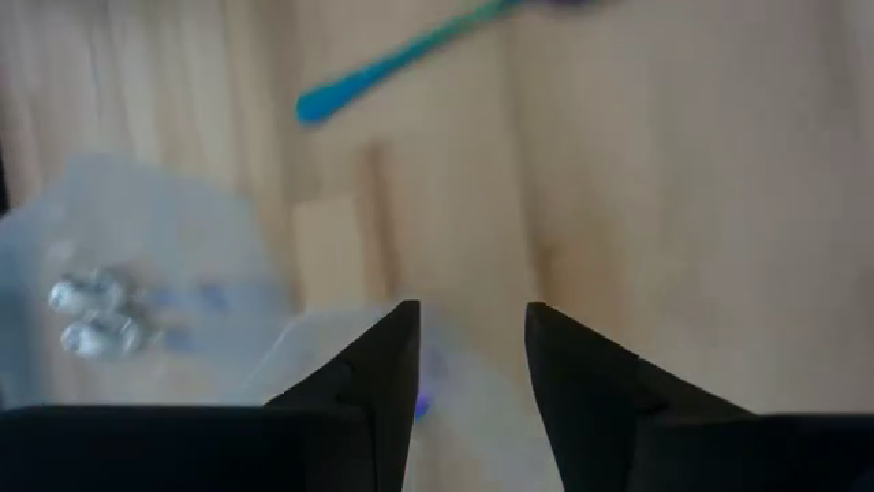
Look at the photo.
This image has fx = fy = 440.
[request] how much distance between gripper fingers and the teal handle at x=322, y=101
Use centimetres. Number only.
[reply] 18.3
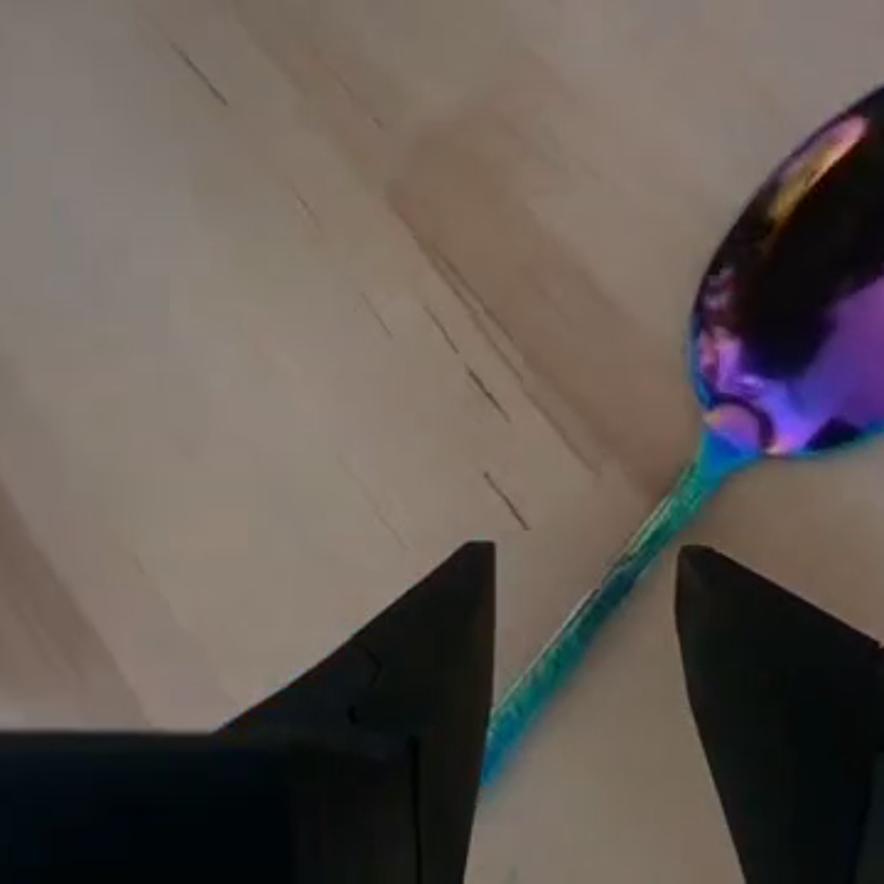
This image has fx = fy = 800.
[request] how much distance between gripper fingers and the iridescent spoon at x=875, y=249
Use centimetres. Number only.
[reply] 6.2
